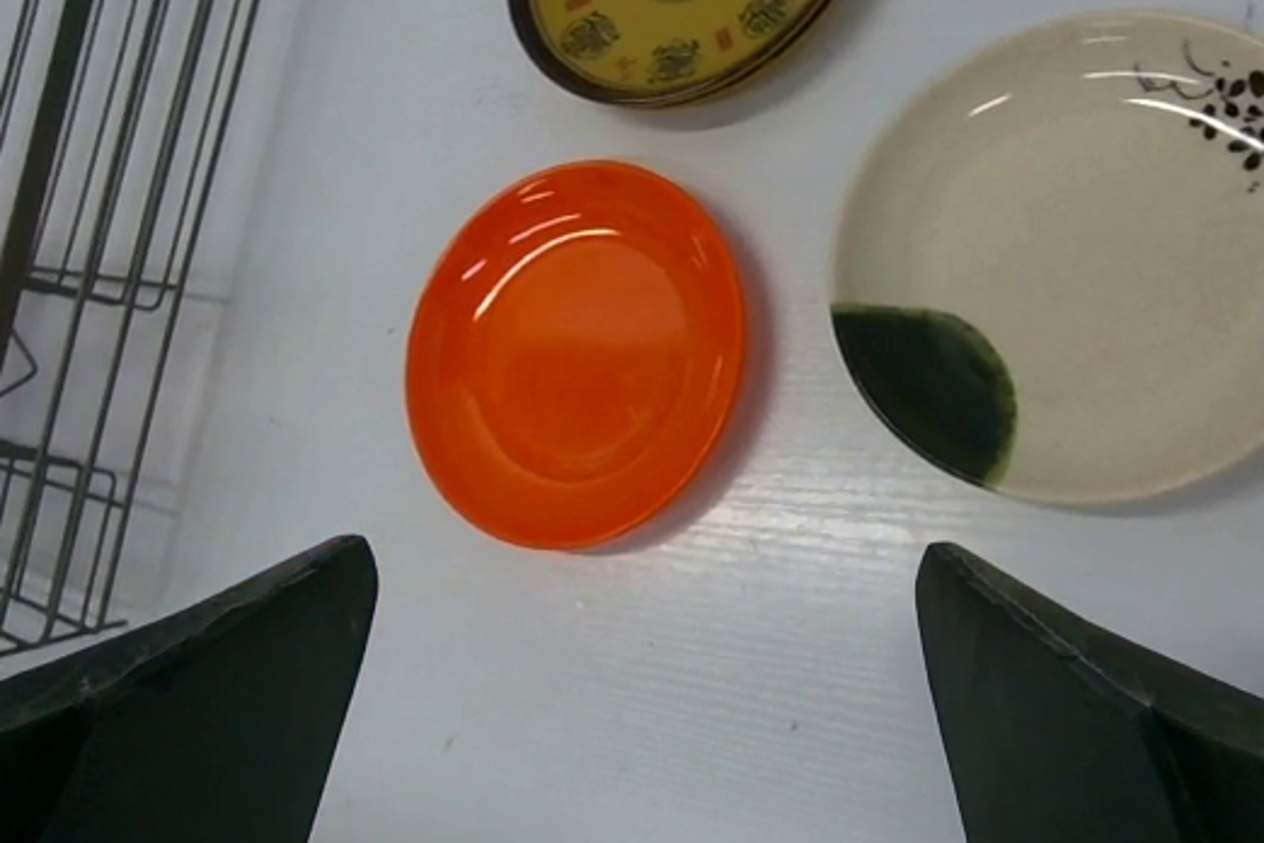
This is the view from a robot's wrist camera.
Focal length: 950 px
Which is wider in real life, the dark blotch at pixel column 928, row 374 or the orange-red plate at pixel column 577, row 340?

orange-red plate

Horizontally in the photo, is the path from the orange-red plate at pixel column 577, row 340 to the dark blotch to the right or to the left?

right

Which way must the blotched cream plate at pixel column 1105, row 267 move to reach the orange-red plate at pixel column 577, row 340, left or right?

left

